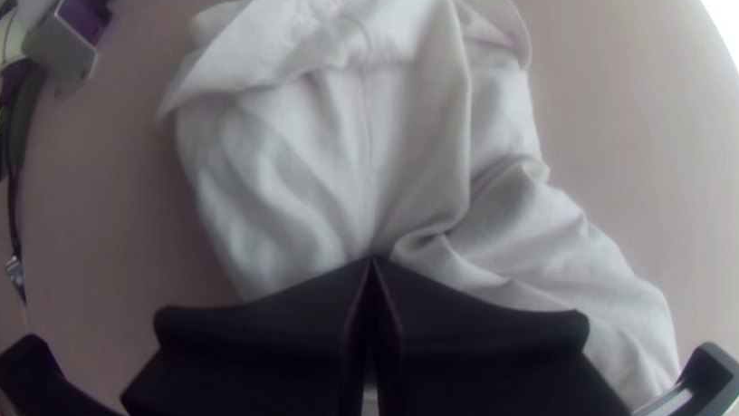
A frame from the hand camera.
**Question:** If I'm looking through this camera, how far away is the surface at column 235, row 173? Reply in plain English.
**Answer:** Measured from the camera, the surface at column 235, row 173 is 10.2 centimetres away.

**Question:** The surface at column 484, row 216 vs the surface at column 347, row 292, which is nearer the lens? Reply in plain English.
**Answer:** In the comparison between the surface at column 484, row 216 and the surface at column 347, row 292, the closer to the camera is the surface at column 347, row 292.

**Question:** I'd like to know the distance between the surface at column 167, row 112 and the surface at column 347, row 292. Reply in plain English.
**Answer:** The straight-line distance between the surface at column 167, row 112 and the surface at column 347, row 292 is 13.4 centimetres.

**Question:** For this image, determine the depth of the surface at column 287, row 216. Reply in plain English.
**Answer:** The picture puts the surface at column 287, row 216 at a depth of 10.2 centimetres.

